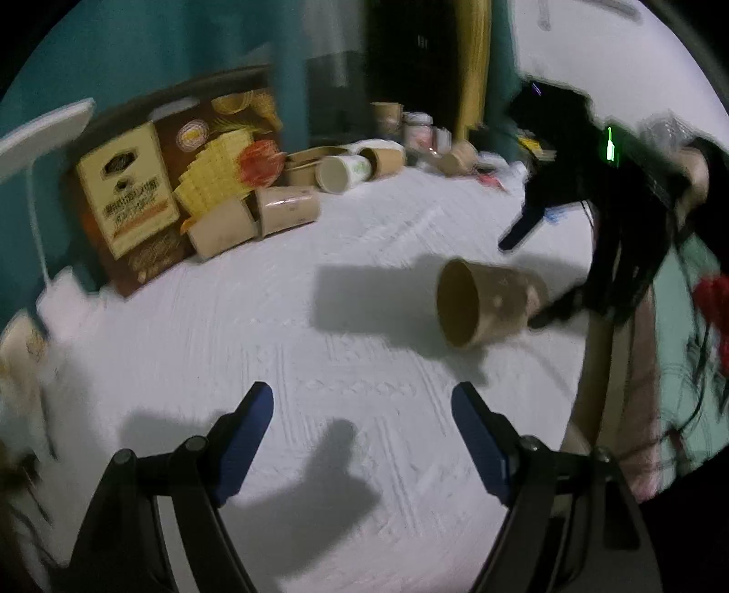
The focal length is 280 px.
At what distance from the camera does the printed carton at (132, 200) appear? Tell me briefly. Roughly 25.5 cm.
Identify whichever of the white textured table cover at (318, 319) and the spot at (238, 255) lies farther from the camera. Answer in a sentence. The spot at (238, 255), it's more distant.
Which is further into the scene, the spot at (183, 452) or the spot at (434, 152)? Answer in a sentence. I'd go with the spot at (434, 152).
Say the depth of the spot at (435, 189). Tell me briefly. Somewhere near 47.6 cm.
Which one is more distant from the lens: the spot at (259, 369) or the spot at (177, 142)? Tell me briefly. Looks like the spot at (177, 142).
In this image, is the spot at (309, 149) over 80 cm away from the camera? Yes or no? no
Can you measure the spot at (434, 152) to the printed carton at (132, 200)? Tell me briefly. Roughly 62.9 cm in a straight line.
